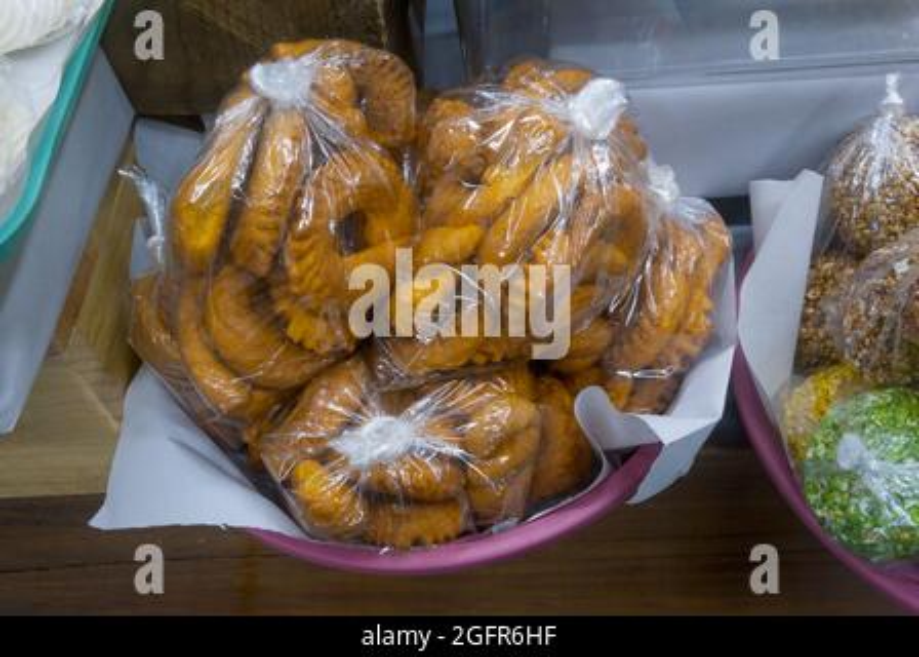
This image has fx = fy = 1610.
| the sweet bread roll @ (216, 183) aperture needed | 0.028 meters |
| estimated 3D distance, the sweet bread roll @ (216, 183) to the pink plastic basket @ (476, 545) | 0.246 meters |
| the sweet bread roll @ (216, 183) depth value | 0.874 meters |
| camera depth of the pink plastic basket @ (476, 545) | 0.899 meters |
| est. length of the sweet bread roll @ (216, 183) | 0.104 meters |
